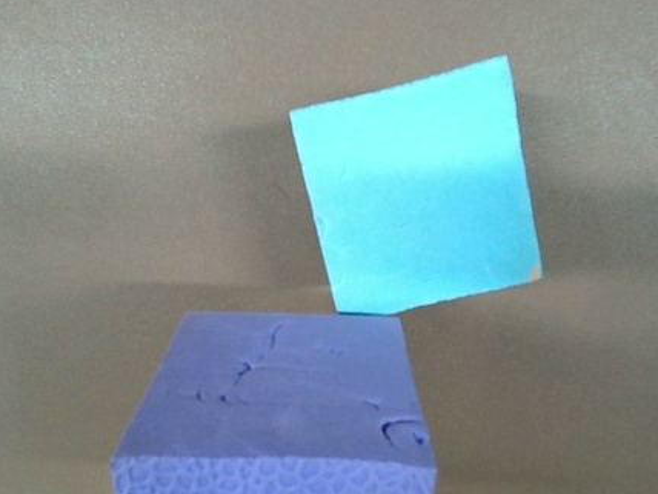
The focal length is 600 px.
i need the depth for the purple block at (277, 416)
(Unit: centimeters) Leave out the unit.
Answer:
11.8
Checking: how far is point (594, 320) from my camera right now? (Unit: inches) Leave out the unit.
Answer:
9.0
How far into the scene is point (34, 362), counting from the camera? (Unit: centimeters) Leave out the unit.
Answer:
23.5
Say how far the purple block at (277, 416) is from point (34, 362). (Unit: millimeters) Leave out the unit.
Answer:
160
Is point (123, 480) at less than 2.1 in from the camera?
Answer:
Nope.
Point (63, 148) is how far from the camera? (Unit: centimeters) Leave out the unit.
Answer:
22.0
